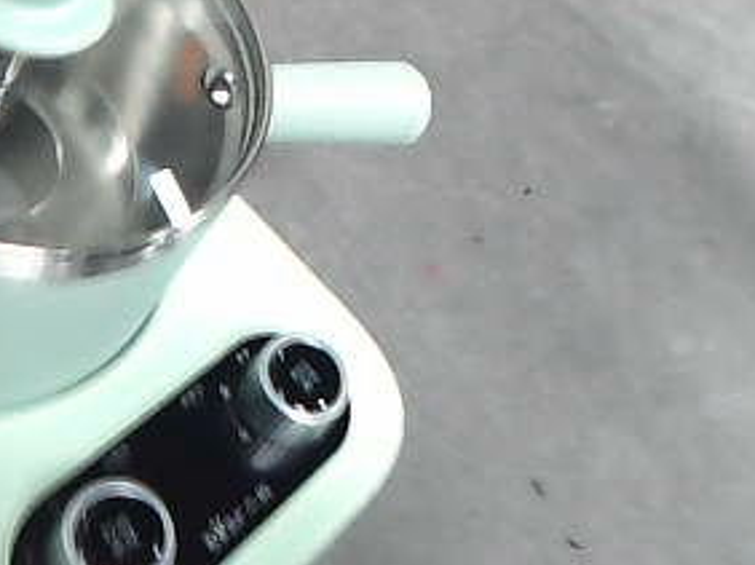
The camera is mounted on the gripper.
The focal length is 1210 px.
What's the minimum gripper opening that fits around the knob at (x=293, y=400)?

Approx. 4.0 cm

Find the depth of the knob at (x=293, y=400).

Approx. 40.5 cm

